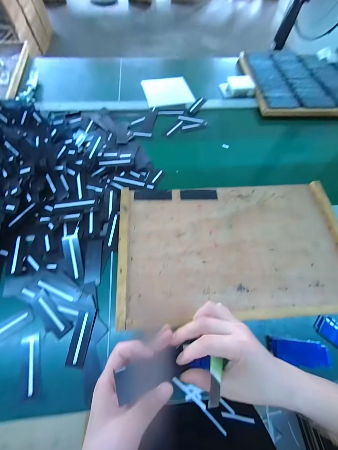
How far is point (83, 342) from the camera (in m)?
0.332
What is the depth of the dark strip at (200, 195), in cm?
47.0
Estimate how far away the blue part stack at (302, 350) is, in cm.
33.6
